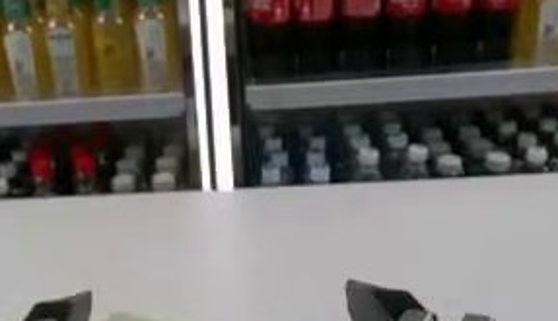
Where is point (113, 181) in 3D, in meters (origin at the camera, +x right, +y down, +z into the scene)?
(-0.285, 0.036, 1.080)

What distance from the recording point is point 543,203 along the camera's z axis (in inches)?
19.14

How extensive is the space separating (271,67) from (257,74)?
0.082ft

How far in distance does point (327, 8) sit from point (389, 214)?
0.611m

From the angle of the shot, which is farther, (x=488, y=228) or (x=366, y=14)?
(x=366, y=14)

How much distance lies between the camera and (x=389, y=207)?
48.1 cm

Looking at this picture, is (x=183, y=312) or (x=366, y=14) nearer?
(x=183, y=312)

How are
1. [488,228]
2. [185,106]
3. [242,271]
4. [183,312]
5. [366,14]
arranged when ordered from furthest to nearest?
1. [366,14]
2. [185,106]
3. [488,228]
4. [242,271]
5. [183,312]

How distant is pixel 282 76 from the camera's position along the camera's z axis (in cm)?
105.1

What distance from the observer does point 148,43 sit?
100.4cm

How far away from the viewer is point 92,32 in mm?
1018

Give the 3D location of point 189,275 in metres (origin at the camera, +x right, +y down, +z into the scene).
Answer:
(-0.057, 0.072, 0.401)

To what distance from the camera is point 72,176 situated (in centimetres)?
111.3

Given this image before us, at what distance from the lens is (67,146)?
45.61 inches

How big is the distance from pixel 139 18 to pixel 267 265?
0.685 meters

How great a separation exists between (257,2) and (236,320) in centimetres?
71.9

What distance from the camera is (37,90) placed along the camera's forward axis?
101.9 centimetres

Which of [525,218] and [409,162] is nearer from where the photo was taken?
[525,218]

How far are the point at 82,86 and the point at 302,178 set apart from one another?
407 millimetres

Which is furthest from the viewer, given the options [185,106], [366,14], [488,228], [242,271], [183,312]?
[366,14]

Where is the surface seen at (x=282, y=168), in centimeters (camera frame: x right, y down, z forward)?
(0.3, 1.3, 113.2)

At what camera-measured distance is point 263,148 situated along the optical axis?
4.017ft

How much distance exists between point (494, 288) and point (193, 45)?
1.985 ft
